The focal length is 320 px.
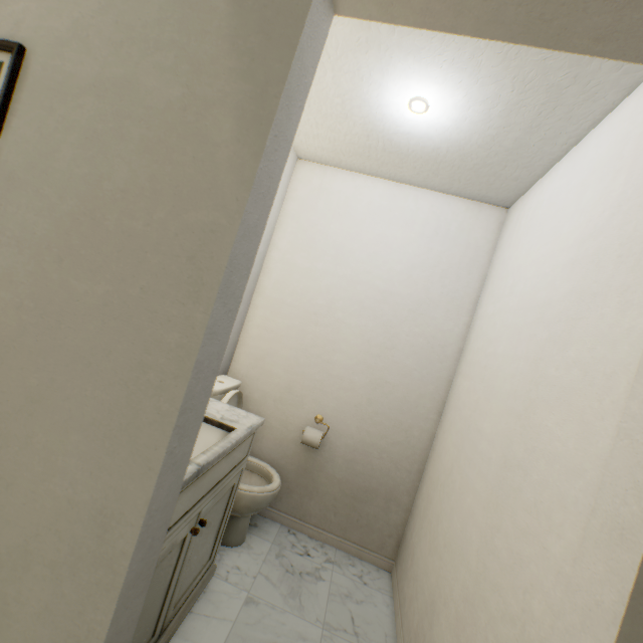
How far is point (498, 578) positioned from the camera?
38.6 inches

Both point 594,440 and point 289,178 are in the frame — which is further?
point 289,178

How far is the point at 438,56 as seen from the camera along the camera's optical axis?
121cm

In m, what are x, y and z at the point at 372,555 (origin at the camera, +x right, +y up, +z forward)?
(0.34, -1.55, 2.13)

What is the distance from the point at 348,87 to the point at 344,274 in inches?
42.3

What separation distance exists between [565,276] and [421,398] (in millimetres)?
1205

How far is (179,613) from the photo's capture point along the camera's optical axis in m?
1.36

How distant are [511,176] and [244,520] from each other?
2.50m

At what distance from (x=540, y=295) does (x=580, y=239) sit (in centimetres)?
25

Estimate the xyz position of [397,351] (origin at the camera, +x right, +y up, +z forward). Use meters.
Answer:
(0.51, -0.20, 2.18)

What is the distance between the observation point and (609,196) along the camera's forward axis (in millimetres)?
1047

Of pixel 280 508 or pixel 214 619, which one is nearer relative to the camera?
pixel 214 619

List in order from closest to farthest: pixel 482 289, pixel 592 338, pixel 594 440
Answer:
pixel 594 440
pixel 592 338
pixel 482 289

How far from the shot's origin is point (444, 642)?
3.84 feet

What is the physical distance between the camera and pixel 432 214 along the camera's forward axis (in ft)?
7.17

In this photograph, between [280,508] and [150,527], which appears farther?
[280,508]

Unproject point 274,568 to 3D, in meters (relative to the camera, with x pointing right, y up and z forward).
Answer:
(-0.27, -1.41, 1.84)

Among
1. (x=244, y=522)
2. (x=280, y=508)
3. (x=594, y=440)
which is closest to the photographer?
(x=594, y=440)

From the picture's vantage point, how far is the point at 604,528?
574 millimetres

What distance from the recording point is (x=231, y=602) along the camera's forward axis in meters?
1.55

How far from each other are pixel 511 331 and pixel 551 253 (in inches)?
14.1

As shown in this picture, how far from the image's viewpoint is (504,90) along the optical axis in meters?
1.26

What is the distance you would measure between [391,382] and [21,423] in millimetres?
1866
